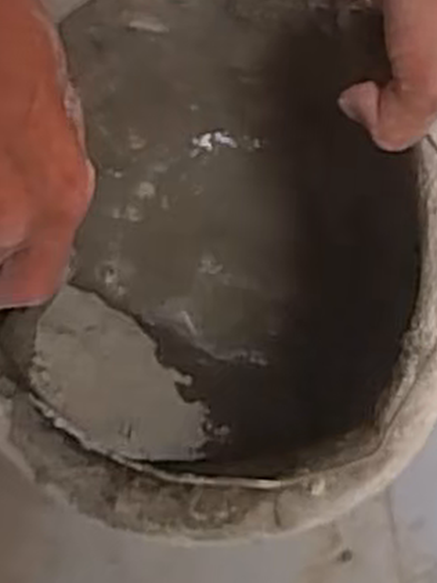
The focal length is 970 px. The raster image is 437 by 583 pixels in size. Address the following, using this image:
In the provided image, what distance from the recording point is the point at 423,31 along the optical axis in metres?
0.341

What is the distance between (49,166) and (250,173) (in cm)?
25.2

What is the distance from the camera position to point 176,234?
0.539 metres

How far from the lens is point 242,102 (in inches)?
21.02

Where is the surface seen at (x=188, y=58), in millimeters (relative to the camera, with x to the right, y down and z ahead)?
(-16, -122, 497)

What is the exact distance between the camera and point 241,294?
1.741 feet

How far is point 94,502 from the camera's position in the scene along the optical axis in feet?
1.344

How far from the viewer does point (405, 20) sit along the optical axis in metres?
0.344

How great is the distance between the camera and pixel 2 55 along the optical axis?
0.939 ft

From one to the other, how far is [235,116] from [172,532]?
244 millimetres

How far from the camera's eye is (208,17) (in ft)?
1.533

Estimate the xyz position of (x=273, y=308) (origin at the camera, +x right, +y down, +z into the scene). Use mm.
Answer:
(30, 8, 529)

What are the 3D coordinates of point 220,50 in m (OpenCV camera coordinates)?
(0.001, -0.125, 0.492)

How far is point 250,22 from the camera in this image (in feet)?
1.509
